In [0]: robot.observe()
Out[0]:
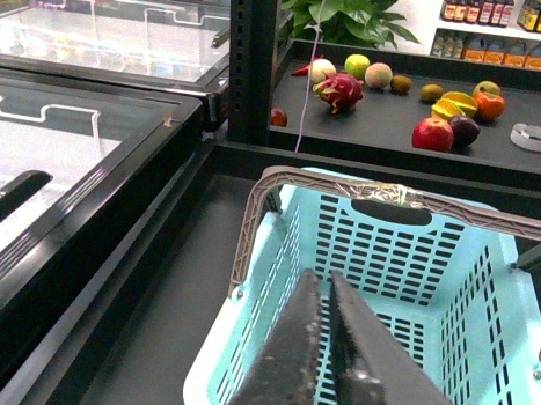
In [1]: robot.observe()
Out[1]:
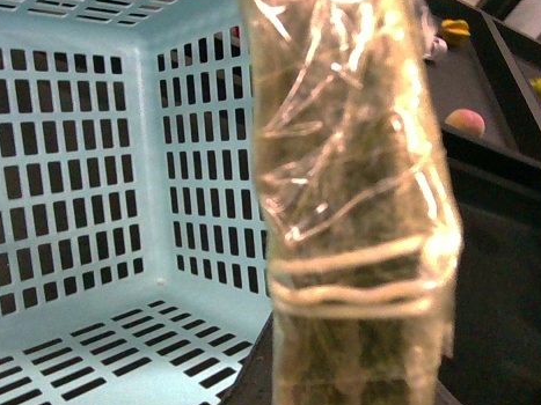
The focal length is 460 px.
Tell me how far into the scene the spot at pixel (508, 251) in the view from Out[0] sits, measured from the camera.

53.2 cm or so.

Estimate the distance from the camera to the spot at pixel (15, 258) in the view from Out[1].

It's about 29.6 cm away.

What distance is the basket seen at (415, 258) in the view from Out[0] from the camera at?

Its depth is about 67.4 cm.

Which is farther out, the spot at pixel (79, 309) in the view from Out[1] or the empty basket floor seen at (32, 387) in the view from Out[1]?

The spot at pixel (79, 309) in the view from Out[1] sits farther back.

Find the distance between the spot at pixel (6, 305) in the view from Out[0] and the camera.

Maybe 46.0 cm.

